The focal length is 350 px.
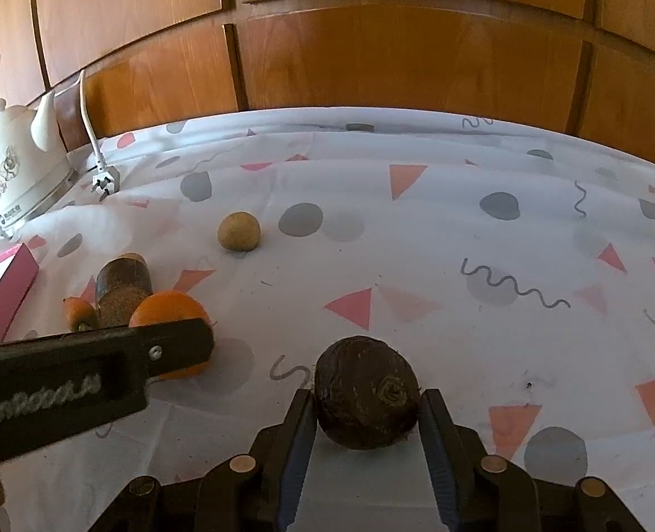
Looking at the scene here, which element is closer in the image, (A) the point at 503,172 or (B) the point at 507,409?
(B) the point at 507,409

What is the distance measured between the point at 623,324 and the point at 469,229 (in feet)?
0.378

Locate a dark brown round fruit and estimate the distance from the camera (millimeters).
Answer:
(367, 392), 106 millimeters

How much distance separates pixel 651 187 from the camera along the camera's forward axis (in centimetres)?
24.4

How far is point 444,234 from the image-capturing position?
0.206 metres

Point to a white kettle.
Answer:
(19, 174)

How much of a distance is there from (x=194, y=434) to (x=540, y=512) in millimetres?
127

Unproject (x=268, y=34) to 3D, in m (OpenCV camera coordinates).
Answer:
(-0.071, -0.256, 0.315)

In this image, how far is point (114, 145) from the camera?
388 mm

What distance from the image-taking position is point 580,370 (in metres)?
0.125

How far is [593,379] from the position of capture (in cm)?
12.0

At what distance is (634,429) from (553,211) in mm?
161

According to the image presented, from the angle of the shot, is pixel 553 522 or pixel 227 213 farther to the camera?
pixel 227 213

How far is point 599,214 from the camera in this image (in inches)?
7.66

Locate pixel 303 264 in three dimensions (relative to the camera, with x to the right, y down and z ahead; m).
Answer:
(-0.014, -0.001, 0.199)

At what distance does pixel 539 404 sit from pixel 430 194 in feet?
0.501

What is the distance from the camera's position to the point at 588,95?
10.40 inches

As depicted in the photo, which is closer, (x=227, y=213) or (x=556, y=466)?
(x=556, y=466)

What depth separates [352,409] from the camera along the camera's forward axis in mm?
104
